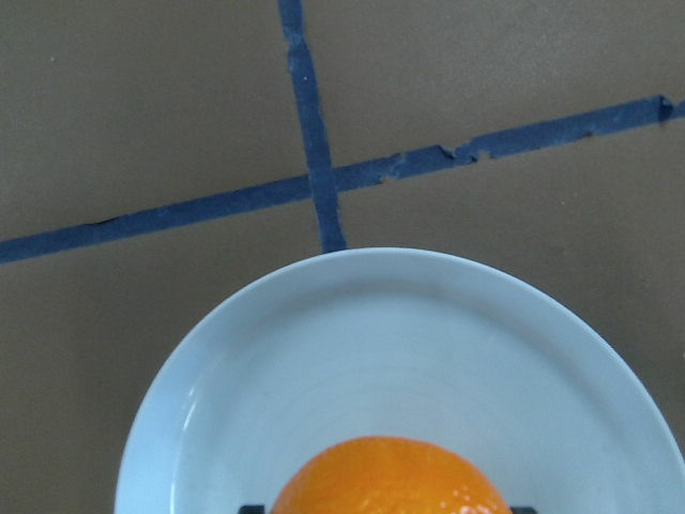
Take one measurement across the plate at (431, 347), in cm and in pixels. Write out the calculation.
Actual size ≈ 16.0 cm
Edges: (153, 381), (638, 381)
Apparent size = 638 - 153 = 485 px
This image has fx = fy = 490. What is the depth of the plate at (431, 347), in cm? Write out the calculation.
Distance = focal length · actual size / apparent size = 490 · 16.0 / 485 = 16.2 cm
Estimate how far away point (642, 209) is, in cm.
17.3
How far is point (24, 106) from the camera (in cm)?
22.3
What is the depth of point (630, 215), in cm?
17.4
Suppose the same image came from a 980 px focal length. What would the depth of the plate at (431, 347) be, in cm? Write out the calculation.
Distance = focal length · actual size / apparent size = 980 · 16.0 / 485 = 32.3 cm
